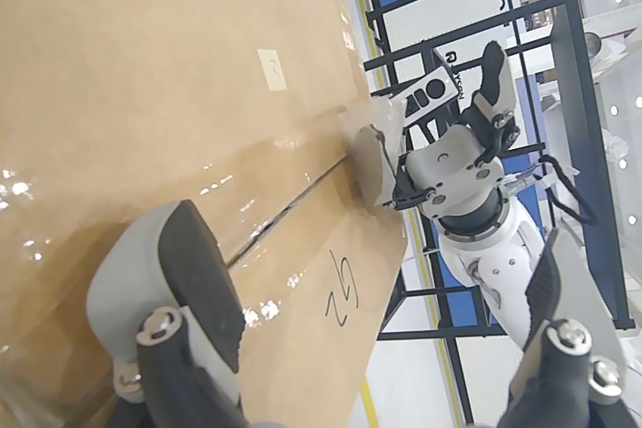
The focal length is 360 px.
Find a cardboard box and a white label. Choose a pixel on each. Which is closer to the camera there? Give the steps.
Cardboard box: at (97, 69), depth: about 9.5 cm
White label: at (268, 57), depth: about 17.5 cm
Depths: 9.5 < 17.5
Answer: cardboard box
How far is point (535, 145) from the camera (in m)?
2.868
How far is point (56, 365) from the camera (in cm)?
7.7
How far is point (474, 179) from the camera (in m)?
0.271
